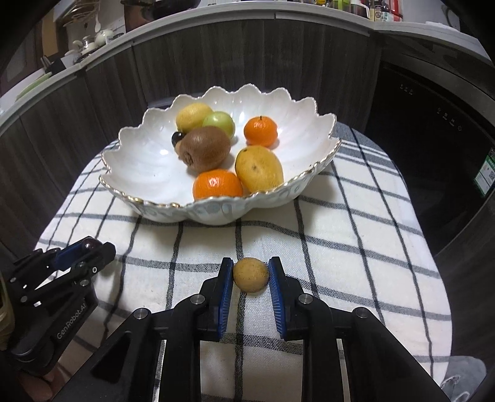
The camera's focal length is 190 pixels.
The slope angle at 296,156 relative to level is 33 deg.
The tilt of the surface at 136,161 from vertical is 36 deg.
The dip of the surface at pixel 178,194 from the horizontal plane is 3 deg.
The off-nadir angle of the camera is 43 deg.
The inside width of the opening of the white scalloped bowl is 11 inches.
